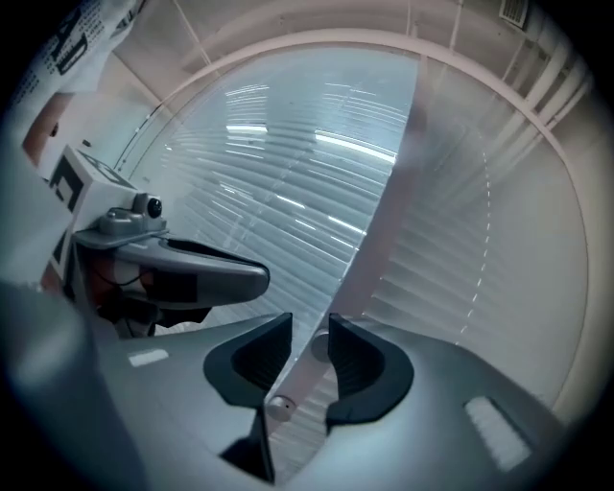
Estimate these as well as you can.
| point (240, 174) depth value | 25.7 centimetres |
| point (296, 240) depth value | 20.4 centimetres |
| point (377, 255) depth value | 17.1 centimetres |
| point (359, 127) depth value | 22.7 centimetres |
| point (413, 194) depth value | 17.7 centimetres |
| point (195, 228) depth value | 24.6 centimetres |
